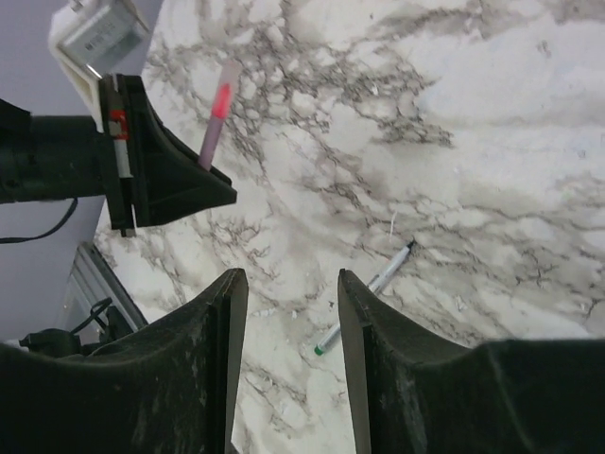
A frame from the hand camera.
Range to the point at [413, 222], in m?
About 0.295 m
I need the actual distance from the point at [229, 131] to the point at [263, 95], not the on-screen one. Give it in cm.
About 6.6 cm
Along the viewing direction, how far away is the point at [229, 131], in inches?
About 17.9 in
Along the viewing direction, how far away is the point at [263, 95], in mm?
About 419 mm
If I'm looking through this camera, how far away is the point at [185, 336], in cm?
About 8.1 cm
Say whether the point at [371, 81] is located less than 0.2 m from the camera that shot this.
No
